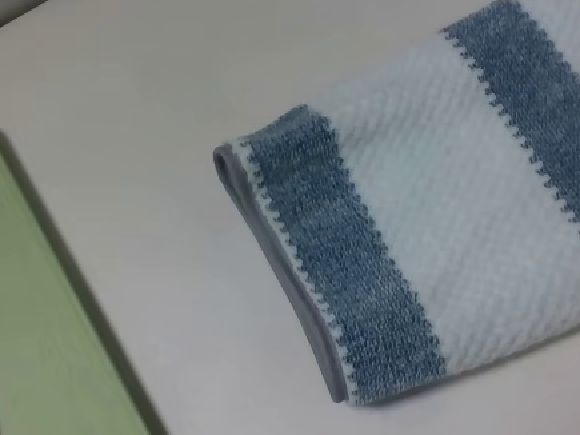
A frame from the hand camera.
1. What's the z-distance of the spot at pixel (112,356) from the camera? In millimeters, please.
The camera is 454 mm from the spot at pixel (112,356).
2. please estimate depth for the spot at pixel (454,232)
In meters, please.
Depth: 0.427 m.
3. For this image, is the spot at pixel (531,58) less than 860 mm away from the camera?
Yes.
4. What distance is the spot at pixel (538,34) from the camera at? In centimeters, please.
The spot at pixel (538,34) sits about 42.1 cm away.
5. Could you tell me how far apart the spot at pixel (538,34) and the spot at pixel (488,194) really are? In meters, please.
roughly 0.087 m
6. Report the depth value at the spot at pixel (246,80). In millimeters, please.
Looks like 528 mm.
